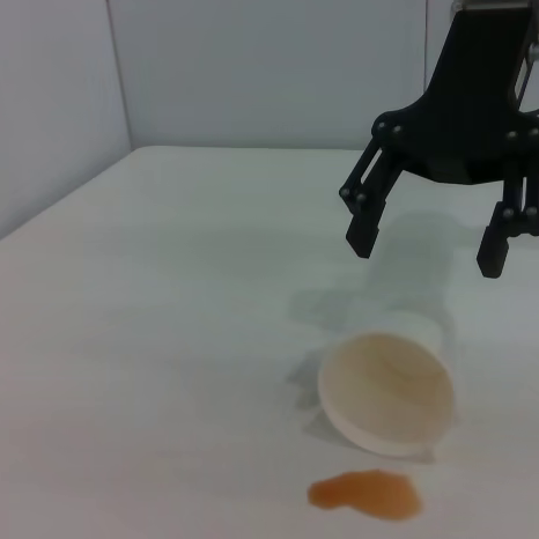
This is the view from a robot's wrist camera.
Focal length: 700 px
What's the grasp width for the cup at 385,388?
approximately 76mm
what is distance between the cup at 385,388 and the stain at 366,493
approximately 76mm
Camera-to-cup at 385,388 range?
approximately 413mm
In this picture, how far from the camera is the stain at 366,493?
approximately 351mm
